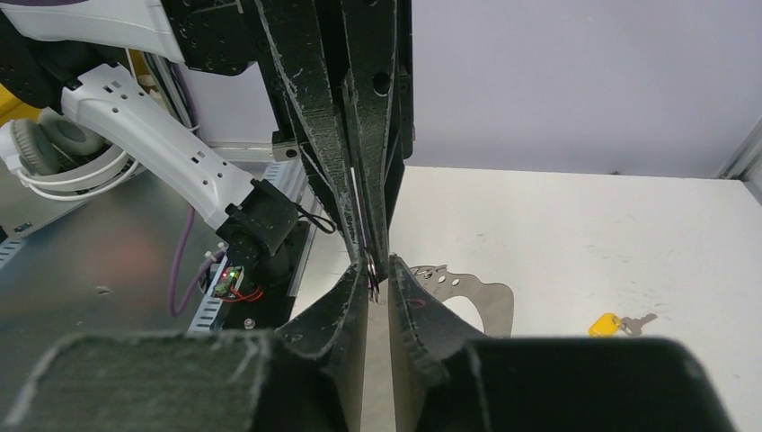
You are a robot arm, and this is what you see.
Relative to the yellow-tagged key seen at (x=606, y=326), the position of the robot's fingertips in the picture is higher.
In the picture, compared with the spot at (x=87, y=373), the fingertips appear higher.
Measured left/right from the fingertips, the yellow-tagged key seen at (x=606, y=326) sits 282 mm to the right.
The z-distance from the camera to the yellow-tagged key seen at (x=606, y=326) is 479 mm.
